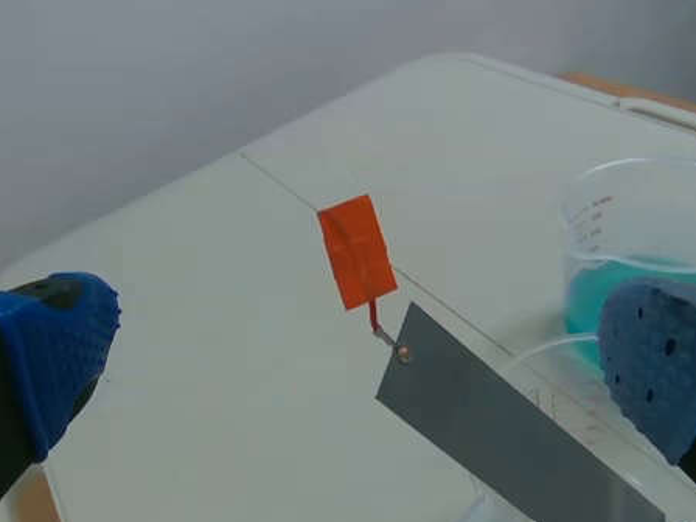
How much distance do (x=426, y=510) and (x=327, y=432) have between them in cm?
6.7

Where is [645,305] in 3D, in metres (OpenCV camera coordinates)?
(0.045, 0.007, 0.097)

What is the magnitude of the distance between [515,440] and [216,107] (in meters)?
0.584

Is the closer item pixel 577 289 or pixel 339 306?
pixel 577 289

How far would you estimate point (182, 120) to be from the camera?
2.270ft

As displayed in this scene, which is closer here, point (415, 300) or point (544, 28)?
point (415, 300)

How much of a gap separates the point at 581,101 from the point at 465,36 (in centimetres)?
37.6

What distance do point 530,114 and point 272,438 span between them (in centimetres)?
37.0

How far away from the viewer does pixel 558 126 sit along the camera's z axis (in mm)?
521

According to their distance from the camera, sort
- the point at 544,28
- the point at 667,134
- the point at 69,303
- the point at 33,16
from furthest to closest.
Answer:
the point at 544,28, the point at 33,16, the point at 667,134, the point at 69,303

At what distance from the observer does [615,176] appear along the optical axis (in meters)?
0.334

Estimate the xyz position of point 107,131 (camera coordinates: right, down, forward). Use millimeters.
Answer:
(-259, -140, 645)

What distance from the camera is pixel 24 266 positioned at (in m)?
0.490

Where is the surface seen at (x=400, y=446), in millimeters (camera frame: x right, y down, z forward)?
(26, 94, 309)

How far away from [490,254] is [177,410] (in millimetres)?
223

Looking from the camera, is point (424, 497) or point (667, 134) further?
point (667, 134)

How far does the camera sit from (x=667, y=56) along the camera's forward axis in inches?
47.92

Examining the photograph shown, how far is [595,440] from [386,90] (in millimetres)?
429

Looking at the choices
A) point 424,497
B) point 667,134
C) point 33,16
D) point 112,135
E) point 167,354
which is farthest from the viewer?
point 112,135

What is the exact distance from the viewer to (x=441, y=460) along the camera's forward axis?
300mm

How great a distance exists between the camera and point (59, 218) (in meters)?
0.653

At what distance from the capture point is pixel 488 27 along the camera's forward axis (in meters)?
0.893

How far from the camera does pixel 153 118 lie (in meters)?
0.670
